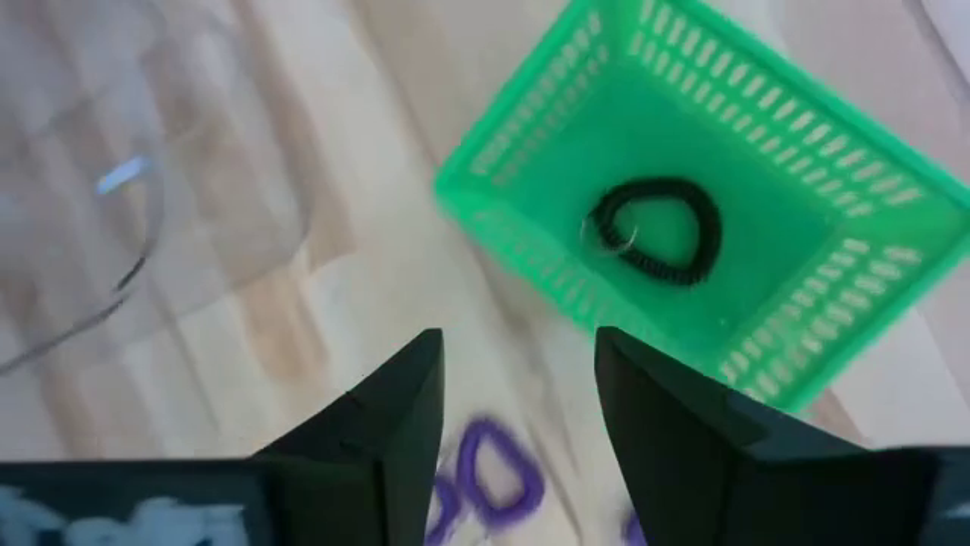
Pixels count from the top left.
| green bin position in the image | [773, 235] |
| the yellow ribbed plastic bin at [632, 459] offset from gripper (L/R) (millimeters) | not in view |
